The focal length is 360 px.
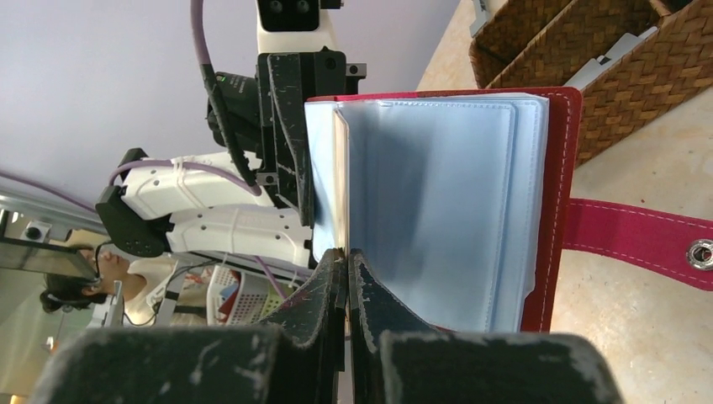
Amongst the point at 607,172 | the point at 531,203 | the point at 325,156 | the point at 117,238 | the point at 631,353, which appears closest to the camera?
the point at 531,203

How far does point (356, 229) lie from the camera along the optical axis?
152 millimetres

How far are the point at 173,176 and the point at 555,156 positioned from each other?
40.7 cm

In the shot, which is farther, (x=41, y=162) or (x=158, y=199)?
(x=41, y=162)

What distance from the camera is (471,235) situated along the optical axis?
137 mm

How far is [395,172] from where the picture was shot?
0.472 feet

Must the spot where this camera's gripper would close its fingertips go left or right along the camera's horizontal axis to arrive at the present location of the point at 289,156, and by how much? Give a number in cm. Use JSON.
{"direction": "left", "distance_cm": 4.0}

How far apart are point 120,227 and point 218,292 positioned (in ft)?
1.722

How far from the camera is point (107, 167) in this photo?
0.721 m

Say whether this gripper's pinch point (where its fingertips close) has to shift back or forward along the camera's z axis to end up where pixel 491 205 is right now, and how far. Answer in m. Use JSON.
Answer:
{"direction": "back", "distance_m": 0.019}

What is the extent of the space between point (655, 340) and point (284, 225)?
1.359 ft

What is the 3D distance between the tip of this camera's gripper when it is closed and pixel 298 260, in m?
0.388

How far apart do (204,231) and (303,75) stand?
0.321m

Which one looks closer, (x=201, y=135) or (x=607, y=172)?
(x=607, y=172)

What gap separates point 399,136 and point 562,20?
288 millimetres

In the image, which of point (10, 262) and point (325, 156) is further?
point (10, 262)

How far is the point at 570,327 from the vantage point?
30.6cm

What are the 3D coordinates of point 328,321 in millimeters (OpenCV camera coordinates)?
(-6, 25, 78)

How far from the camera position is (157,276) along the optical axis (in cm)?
82.2

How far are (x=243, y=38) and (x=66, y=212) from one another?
498 millimetres

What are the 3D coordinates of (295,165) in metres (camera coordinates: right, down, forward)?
(-0.037, -0.023, 0.218)

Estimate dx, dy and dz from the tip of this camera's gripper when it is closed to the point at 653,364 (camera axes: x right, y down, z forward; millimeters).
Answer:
(208, 90, 98)

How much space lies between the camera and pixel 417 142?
136mm

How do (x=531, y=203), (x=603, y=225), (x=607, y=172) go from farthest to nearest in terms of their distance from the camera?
(x=607, y=172), (x=603, y=225), (x=531, y=203)

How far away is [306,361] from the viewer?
0.150 feet

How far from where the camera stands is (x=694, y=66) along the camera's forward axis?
0.833 ft

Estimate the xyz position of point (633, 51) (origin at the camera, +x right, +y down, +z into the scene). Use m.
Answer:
(0.192, -0.106, 0.249)
